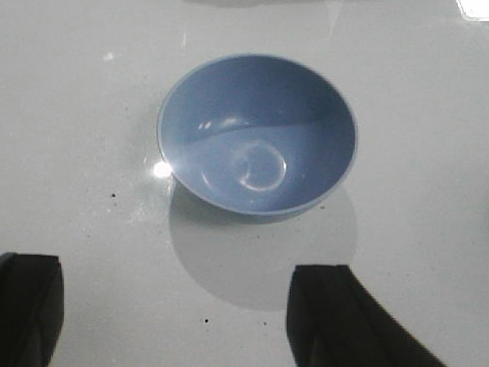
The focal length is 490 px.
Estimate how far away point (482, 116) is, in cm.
39.5
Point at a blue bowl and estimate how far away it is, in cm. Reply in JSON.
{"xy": [256, 131], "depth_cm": 39.0}
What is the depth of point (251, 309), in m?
0.327
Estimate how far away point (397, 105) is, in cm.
40.4
